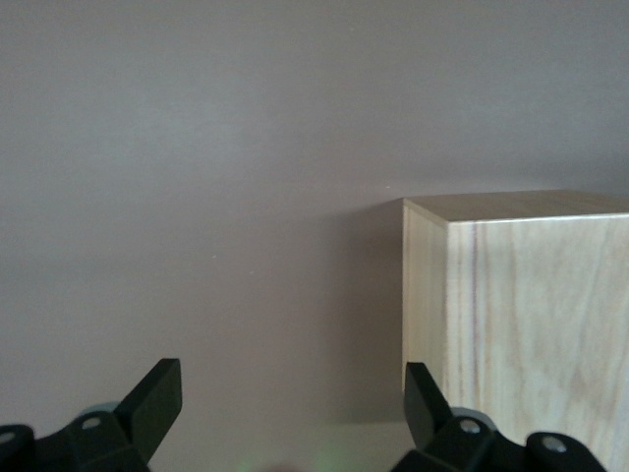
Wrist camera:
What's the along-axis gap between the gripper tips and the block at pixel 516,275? ~24.7 cm.
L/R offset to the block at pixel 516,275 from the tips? Right by 22.5 cm.
